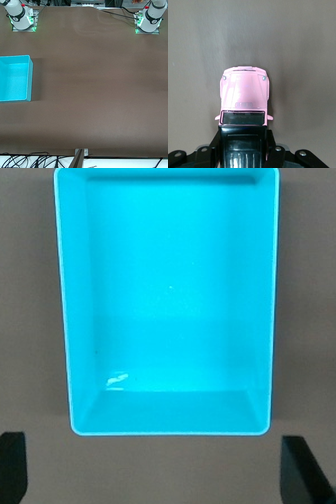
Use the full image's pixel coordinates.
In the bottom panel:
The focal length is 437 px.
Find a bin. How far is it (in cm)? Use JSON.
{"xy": [169, 297], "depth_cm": 57.0}
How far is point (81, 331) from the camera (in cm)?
52.4
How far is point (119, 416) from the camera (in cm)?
53.8
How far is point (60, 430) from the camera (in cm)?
61.5
